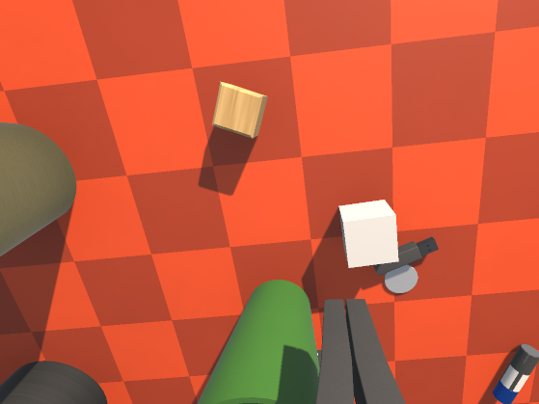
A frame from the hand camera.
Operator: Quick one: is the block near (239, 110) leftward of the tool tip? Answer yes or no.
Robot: Yes.
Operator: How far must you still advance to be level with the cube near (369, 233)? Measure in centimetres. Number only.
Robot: 6.2
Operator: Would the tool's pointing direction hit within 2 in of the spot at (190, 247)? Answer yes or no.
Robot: No.
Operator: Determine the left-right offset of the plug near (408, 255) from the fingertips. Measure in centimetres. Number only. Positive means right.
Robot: 5.1
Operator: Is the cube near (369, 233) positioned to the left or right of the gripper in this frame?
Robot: right
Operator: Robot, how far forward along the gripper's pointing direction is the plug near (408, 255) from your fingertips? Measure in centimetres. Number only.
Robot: 8.1
